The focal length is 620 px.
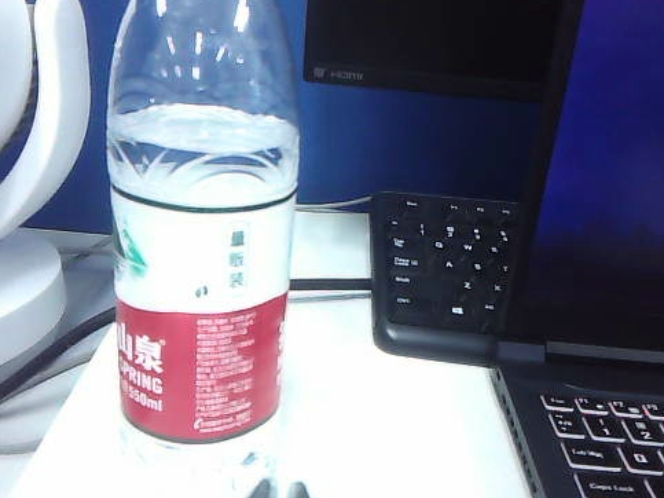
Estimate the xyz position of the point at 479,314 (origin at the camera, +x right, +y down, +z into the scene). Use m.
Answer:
(0.086, 0.038, 0.363)

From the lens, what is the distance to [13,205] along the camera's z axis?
1.235ft

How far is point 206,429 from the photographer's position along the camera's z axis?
8.88 inches

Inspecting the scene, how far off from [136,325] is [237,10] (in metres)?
0.108

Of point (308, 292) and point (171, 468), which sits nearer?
point (171, 468)

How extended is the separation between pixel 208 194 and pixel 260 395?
0.082m

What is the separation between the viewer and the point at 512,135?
0.539 meters

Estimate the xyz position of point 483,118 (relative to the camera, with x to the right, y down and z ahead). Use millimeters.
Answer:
(130, -112, 534)

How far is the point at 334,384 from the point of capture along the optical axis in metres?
0.330

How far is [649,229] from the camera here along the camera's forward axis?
29.8 cm

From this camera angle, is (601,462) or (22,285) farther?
(22,285)

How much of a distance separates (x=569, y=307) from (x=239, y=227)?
19.5 cm

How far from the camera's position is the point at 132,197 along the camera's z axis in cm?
19.7

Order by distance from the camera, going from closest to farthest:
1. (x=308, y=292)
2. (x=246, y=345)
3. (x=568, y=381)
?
1. (x=246, y=345)
2. (x=568, y=381)
3. (x=308, y=292)

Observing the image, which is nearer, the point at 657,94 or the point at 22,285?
the point at 657,94

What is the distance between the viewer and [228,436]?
231 millimetres

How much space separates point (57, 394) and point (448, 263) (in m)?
0.247

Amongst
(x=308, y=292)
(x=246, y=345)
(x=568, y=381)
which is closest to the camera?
(x=246, y=345)

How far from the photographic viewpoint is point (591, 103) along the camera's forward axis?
27.5cm

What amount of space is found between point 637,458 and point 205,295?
0.613ft

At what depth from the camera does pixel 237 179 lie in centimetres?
19.5

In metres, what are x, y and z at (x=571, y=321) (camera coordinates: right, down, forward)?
(0.123, 0.037, 0.321)

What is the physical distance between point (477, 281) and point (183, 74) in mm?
253
